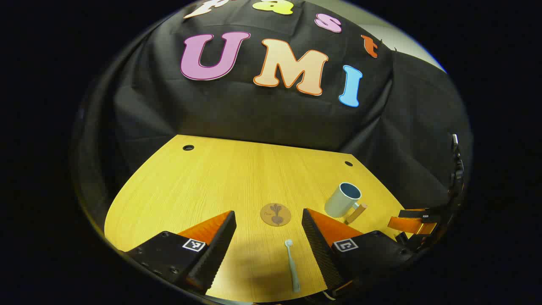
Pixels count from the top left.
From the camera's viewpoint, the farther of the surface at (314, 95) and the coaster at (275, 214) is the surface at (314, 95).
The depth of the cup at (342, 199) is 29.1 centimetres.
The camera is separated from the desk at (203, 182) by 35.3 centimetres.
Comparing how far the surface at (327, 147) and the surface at (228, 158) are from the camera, the nearer is the surface at (228, 158).
The camera is separated from the surface at (263, 170) by 48.4 centimetres.
The image puts the surface at (312, 149) at a depth of 79.3 centimetres.
The surface at (186, 76) has a depth from the camera of 42.4 centimetres.
The estimated depth of the surface at (240, 126) from the camera is 64.9 centimetres.
